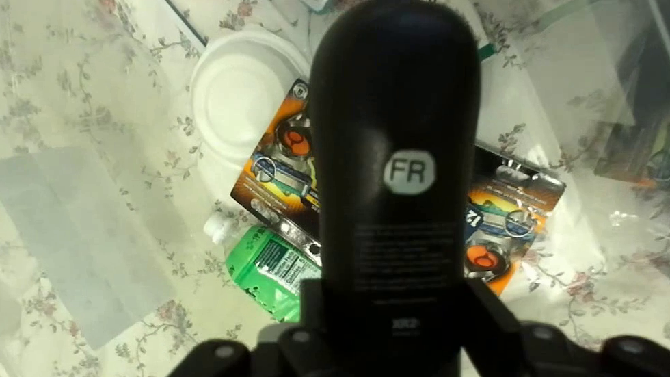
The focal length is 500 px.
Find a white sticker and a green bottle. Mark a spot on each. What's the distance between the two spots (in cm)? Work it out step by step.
White sticker: pixel (411, 166), depth: about 13.0 cm
Green bottle: pixel (268, 265), depth: about 48.6 cm
Difference in the image plane: about 7.3 cm
Depth difference = 48.6 - 13.0 = 35.6 cm
Total distance = sqrt(difference in the image plane^2 + depth difference^2) = sqrt(7.3^2 + 35.6^2) = 36.3 cm
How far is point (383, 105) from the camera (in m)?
0.126
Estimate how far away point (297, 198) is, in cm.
45.1
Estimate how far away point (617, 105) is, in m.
0.387
